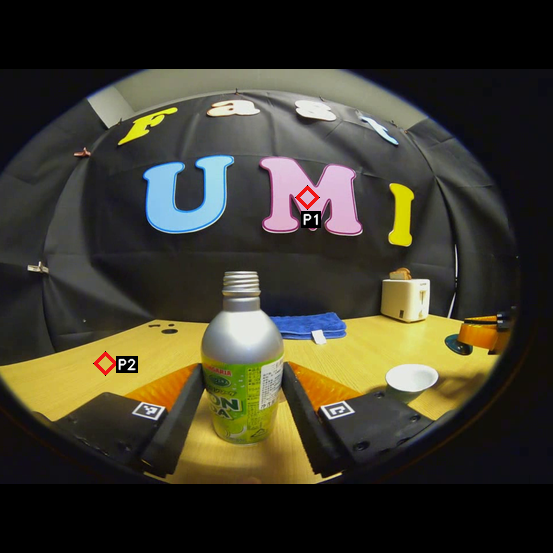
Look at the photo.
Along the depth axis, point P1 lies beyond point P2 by 36.8 cm.
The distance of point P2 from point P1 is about 79.9 cm.
